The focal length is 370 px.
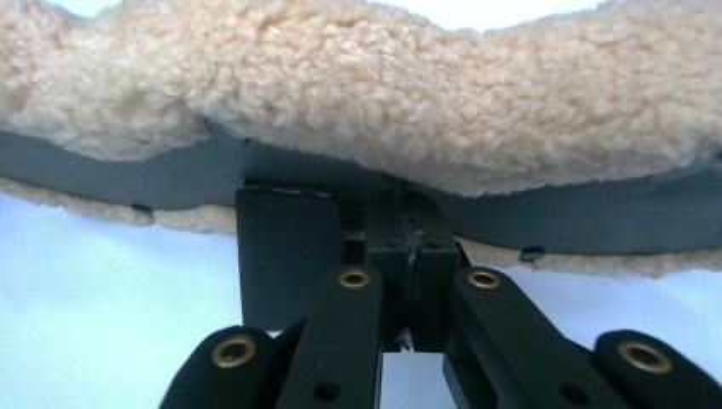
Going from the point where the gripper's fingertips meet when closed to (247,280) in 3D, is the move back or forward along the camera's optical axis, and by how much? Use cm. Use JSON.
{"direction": "forward", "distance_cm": 2.3}

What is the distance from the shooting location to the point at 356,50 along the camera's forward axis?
0.068 metres

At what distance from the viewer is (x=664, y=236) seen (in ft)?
0.412

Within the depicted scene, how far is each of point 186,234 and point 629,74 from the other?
0.185 meters

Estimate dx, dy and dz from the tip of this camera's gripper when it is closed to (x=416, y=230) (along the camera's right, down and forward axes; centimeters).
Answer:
(0.4, -0.1, -3.0)

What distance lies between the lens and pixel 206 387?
50mm

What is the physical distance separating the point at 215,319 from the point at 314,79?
0.129 meters

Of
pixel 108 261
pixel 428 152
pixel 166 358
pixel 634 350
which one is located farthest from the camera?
pixel 108 261

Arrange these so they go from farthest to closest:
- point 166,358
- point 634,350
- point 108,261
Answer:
point 108,261, point 166,358, point 634,350

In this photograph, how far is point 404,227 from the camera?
8.6 centimetres

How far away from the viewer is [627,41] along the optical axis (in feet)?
0.223

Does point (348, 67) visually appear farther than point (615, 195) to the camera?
No

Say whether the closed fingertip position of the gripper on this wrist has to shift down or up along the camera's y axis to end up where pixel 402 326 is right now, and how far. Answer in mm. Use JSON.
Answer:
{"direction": "down", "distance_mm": 21}

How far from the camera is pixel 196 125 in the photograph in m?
0.081

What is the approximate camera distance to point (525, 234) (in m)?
0.140

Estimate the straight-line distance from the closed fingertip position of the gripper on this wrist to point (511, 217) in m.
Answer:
0.041

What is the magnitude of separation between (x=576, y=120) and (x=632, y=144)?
0.038 feet

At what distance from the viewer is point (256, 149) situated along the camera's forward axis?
3.67 inches

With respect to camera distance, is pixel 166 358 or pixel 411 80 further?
pixel 166 358

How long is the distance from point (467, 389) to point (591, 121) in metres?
0.055

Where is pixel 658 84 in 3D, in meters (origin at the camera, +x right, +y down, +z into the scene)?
(0.054, -0.022, 0.067)

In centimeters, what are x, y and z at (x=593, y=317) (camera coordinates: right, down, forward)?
(9.8, 4.8, 15.5)

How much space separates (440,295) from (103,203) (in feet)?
0.604

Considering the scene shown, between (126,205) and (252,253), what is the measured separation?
0.098 m

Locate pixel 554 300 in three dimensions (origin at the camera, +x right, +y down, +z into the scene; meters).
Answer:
(0.084, 0.042, 0.159)

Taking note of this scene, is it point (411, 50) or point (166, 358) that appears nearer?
point (411, 50)

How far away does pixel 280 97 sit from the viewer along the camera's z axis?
7.1cm
